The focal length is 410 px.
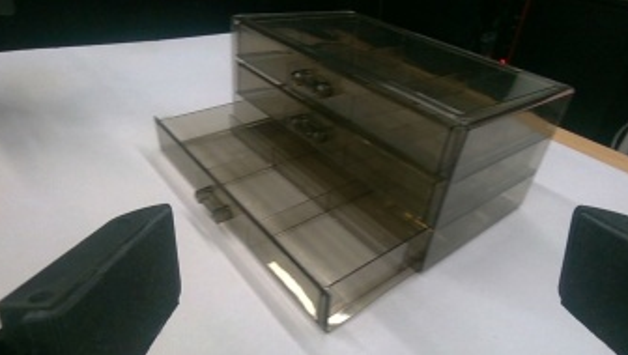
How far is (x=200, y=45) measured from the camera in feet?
2.033

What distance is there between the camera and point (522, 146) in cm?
26.4

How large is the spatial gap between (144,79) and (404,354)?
0.429 metres

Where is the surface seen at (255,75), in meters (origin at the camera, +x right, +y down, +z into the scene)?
(-0.048, -0.084, 0.340)

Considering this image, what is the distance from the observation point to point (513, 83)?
0.928ft

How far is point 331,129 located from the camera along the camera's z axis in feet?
0.924

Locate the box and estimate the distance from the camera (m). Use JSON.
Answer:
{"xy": [395, 88], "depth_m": 0.233}

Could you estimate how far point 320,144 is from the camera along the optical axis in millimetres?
296

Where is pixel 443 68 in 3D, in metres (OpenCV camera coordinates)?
(0.104, -0.087, 0.325)

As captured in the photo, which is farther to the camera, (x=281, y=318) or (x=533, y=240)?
(x=533, y=240)

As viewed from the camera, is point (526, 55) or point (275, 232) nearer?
point (275, 232)

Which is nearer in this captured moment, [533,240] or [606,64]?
[533,240]

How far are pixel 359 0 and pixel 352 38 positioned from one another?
1.234m

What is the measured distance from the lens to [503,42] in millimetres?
1988

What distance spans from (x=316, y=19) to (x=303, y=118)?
0.398 feet

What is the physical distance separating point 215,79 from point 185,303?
1.141ft

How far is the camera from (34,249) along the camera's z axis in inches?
9.72

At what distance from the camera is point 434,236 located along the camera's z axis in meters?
0.240
